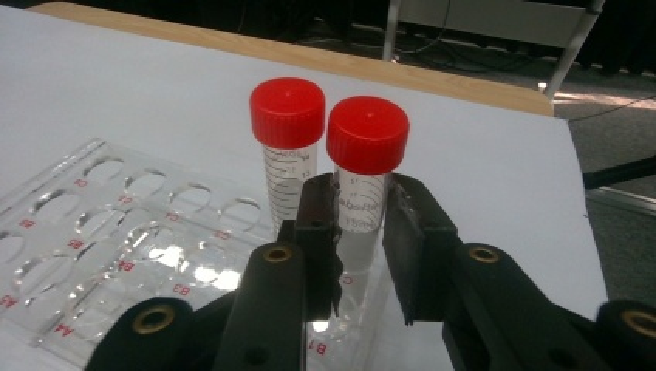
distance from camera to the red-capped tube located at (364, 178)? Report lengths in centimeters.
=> 7.8 centimeters
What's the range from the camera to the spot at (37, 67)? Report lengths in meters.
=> 0.370 meters
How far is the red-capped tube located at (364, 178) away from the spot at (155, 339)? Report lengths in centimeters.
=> 5.1 centimeters
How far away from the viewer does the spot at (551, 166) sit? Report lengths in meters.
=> 0.269 meters
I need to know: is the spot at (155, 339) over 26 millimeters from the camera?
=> yes
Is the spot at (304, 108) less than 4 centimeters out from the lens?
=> no
